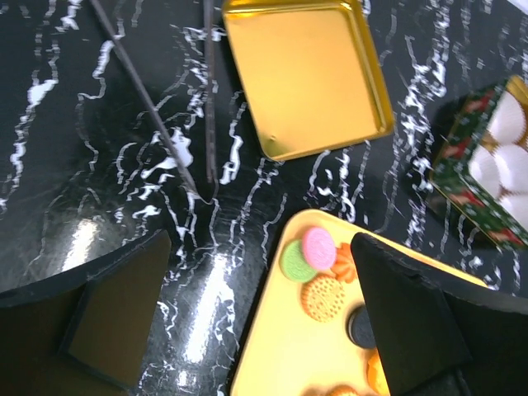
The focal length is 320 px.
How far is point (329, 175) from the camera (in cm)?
36.3
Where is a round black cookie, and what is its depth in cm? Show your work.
Pixel: (358, 325)
Edges: (354, 310), (364, 348)
Span in pixels = √((364 - 354)² + (348 - 310)²) = 39 px
Physical span ≈ 4.0 cm
Depth = focal length · physical span / span in pixels = 320 · 4.0 / 39 = 32.8 cm
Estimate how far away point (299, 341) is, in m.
0.328
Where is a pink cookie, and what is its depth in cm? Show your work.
Pixel: (319, 252)
Edges: (310, 229), (327, 269)
Span in pixels = √((327 - 310)² + (269 - 229)²) = 43 px
Physical span ≈ 4.5 cm
Depth = focal length · physical span / span in pixels = 320 · 4.5 / 43 = 33.5 cm
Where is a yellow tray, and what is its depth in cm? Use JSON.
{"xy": [295, 354], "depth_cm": 32.6}
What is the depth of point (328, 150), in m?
0.366
